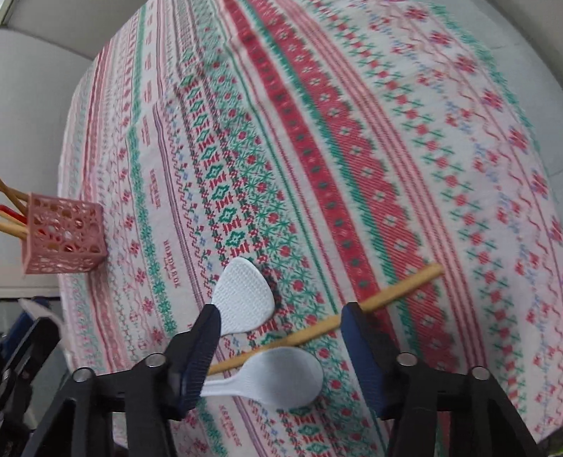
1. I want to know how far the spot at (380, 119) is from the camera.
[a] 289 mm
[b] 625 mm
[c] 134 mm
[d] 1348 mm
[c] 134 mm
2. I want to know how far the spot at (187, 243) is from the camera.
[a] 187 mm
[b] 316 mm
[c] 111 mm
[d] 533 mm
[a] 187 mm
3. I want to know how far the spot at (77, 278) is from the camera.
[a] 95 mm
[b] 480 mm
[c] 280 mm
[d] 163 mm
[c] 280 mm
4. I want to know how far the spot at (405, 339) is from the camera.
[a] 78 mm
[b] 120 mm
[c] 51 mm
[b] 120 mm
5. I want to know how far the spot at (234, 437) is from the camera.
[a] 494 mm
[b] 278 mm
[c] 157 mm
[c] 157 mm
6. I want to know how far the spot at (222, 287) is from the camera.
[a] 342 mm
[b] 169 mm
[b] 169 mm
